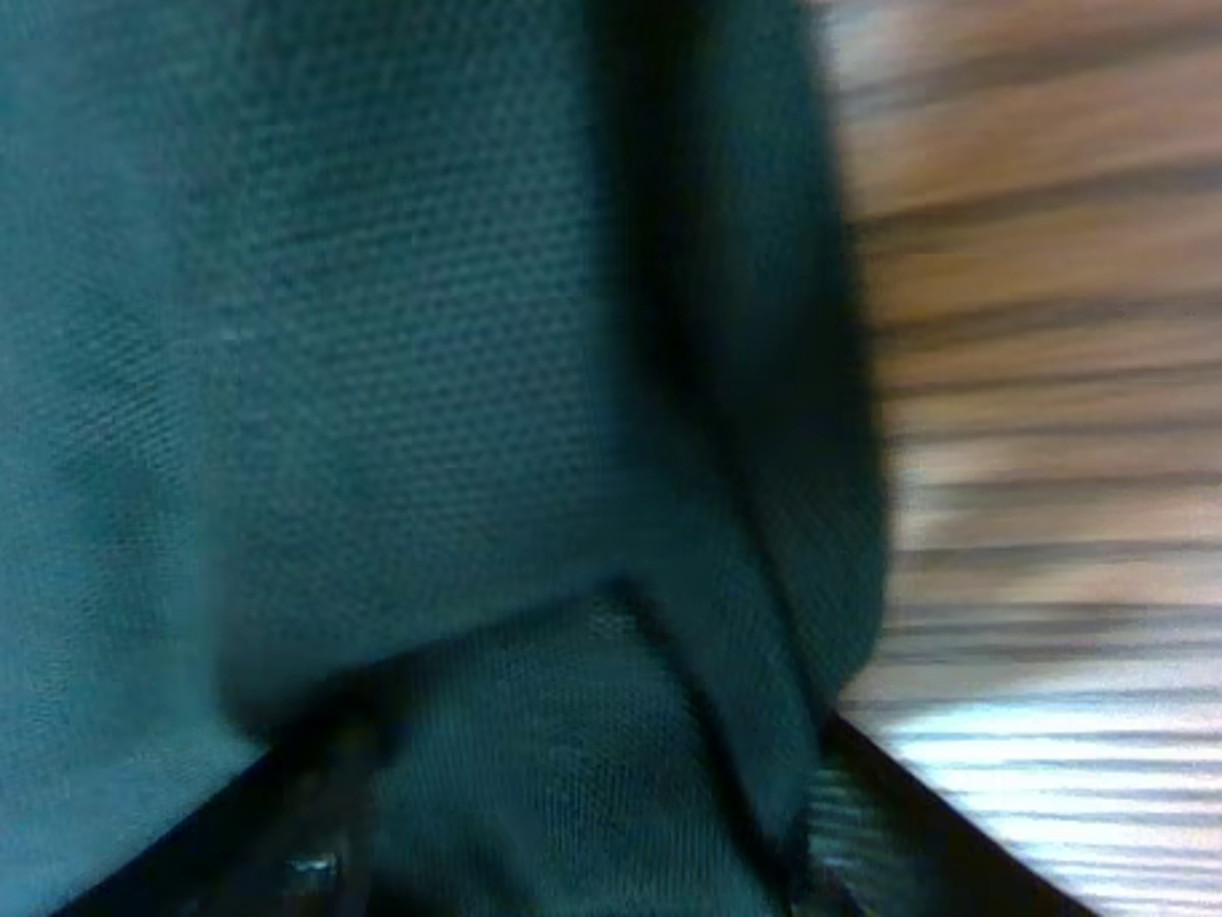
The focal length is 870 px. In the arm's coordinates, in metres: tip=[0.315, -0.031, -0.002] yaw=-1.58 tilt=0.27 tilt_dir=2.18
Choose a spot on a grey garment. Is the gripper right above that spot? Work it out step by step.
Grey garment: pixel (295, 359)
Where the gripper would land: (573, 750)
Offset right in the image ≈ -0.024 m
Offset up in the image ≈ 0.047 m
Image right, in the arm's axes = (cos(yaw), sin(yaw)) = (cos(-1.58), sin(-1.58)) = (-0.009, -1.000)
Image up, in the arm's axes = (-sin(yaw), cos(yaw)) = (1.000, -0.009)
Move = offset right × image right + offset up × image up = -0.024 × (-0.009, -1.000) + 0.047 × (1.000, -0.009) = (0.047, 0.024) m
Target = tip + move = (0.315, -0.031) + (0.047, 0.024) = (0.362, -0.007) m
Length of the move = √(0.047² + 0.024²) = 0.053 m
Lined up (within 0.02 m)? 0.053 ≥ 0.02, so no
